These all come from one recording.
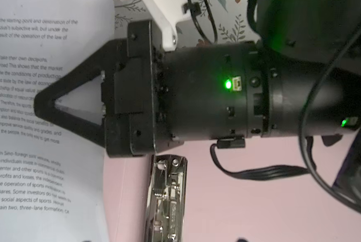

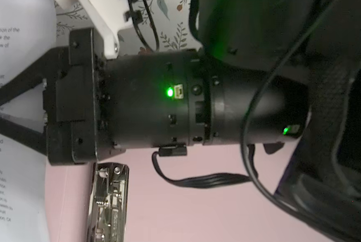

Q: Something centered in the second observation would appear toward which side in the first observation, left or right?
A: right
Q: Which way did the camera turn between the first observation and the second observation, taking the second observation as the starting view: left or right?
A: left
